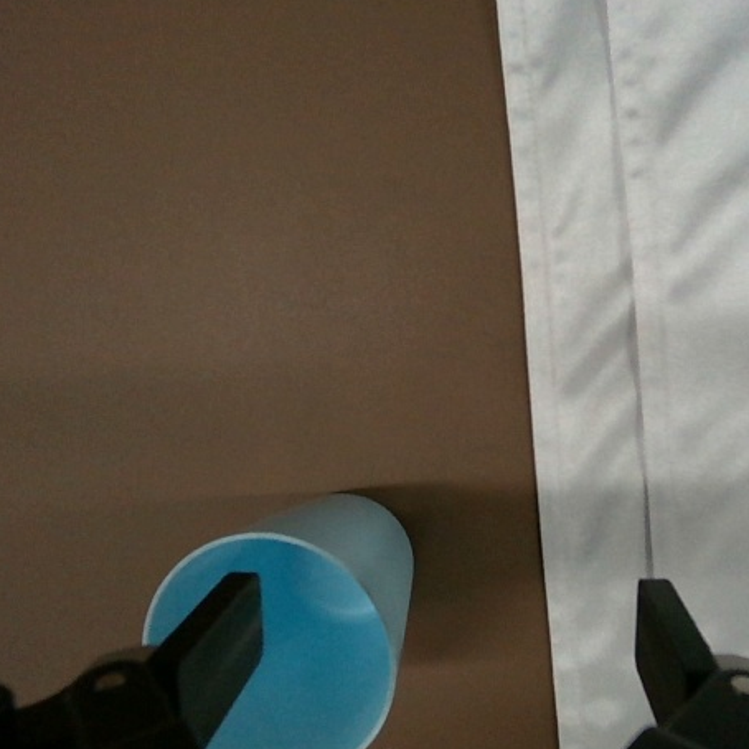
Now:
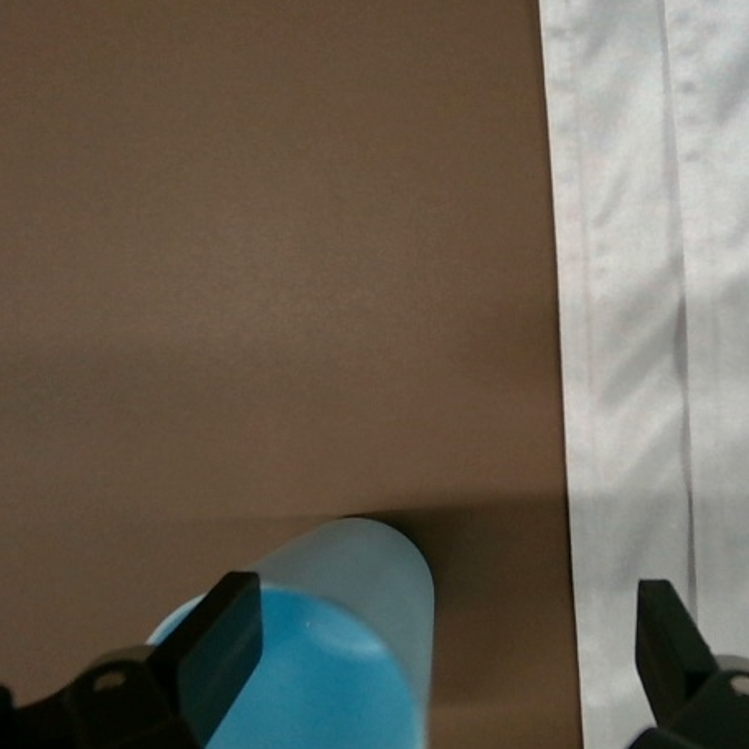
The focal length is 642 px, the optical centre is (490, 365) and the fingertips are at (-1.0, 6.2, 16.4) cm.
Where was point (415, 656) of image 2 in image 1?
[396, 618]
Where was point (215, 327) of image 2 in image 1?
[220, 333]
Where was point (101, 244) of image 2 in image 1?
[118, 261]
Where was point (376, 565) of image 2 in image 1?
[360, 531]
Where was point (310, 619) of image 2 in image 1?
[301, 584]
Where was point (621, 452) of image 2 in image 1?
[582, 438]
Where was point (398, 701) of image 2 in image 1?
[382, 659]
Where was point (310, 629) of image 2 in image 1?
[302, 594]
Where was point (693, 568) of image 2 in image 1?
[650, 541]
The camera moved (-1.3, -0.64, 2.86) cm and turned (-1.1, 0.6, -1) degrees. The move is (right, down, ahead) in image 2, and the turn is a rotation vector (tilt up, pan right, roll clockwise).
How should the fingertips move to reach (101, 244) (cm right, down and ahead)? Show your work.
Match in image 1: (118, 261)
Lens distortion: small
Corrected for the turn = (118, 261) rotated by (1.1, -0.6, 1) degrees = (110, 241)
Parallax in x = 110 − 101 = 9 px, too small to triangulate
Depth by eye ≈ 23.3 cm
Right of the camera ≈ -14.3 cm
Down from the camera ≈ -4.4 cm
From the fingertips = (right, down, depth) − fingertips = (-14.3, -4.4, 23.3) − (-1.0, 6.2, 16.4) = (-13.3, -10.6, 6.9) cm
Between the fingers? no
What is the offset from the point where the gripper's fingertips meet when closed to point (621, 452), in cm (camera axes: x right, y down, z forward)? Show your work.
Match in image 1: (582, 438)
Lens distortion: small
Corrected for the turn = (582, 438) rotated by (1.1, -0.6, 1) degrees = (574, 427)
Parallax in x = 574 − 621 = -47 px
Pixels from centre = 574 − 490 = 84 px
Depth = (focal length × move right − pixels from centre × move ahead) / parallax = (642 × (-1.3) − 84 × 2.86) / (-47) = (-834.6 − 240.24) / (-47) = -1074.84 / (-47) = 22.9 cm
Right of the camera = (x − centre x) × depth / focal length = (621 − 490) × 22.9 / 642 = 4.7 cm
Down from the camera = (y − centre y) × depth / focal length = (452 − 365) × 22.9 / 642 = 3.1 cm
From the fingertips = (right, down, depth) − fingertips = (4.7, 3.1, 22.9) − (-1.0, 6.2, 16.4) = (5.7, -3.1, 6.5) cm
Between the fingers? no
